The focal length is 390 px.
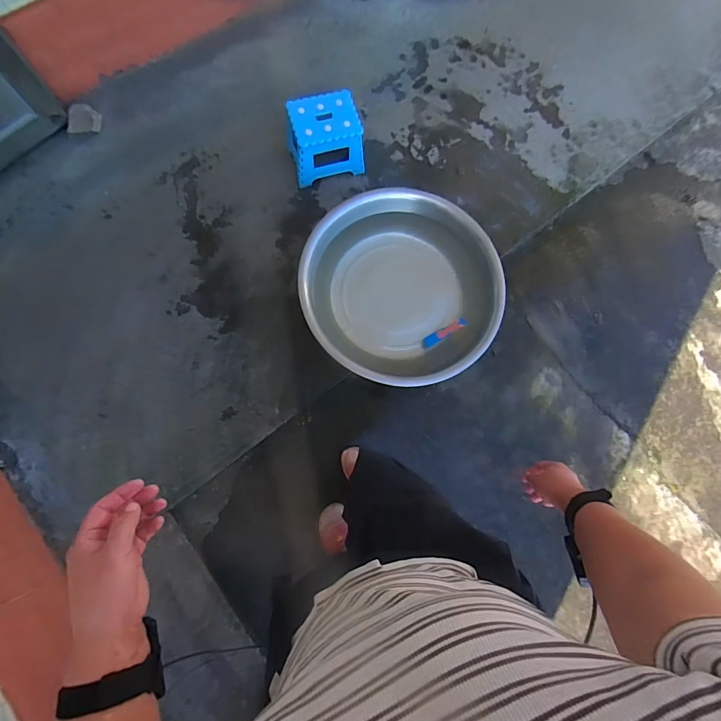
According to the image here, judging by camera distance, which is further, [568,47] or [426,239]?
[568,47]

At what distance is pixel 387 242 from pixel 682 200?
48.78 inches

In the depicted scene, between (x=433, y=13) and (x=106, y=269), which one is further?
(x=433, y=13)

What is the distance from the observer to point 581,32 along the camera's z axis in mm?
1589

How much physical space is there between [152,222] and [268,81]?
681 millimetres

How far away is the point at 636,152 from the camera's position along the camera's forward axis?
1.574 m

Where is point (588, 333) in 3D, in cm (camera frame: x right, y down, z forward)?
(86.7, -10.4, 147.5)

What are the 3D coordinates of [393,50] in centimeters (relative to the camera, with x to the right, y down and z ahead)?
(13.0, -123.3, 154.1)

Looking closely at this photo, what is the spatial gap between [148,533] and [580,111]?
6.505 ft

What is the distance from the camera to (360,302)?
1347 millimetres

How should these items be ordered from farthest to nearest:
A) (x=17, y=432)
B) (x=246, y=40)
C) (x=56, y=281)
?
1. (x=246, y=40)
2. (x=56, y=281)
3. (x=17, y=432)

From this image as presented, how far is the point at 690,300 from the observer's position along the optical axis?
150.4 cm

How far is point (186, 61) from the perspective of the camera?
4.907 feet

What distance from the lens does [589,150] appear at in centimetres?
154.3

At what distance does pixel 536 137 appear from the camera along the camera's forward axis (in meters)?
1.540

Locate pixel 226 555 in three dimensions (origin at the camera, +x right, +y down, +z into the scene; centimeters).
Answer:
(-42.2, 61.5, 122.1)

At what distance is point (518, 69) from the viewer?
1576 mm

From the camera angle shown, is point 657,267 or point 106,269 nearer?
point 106,269

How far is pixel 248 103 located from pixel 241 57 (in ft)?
0.678

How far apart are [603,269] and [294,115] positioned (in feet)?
4.215

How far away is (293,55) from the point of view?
147.5cm

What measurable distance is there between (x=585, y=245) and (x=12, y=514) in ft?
6.894

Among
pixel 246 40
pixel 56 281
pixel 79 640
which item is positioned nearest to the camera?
pixel 79 640
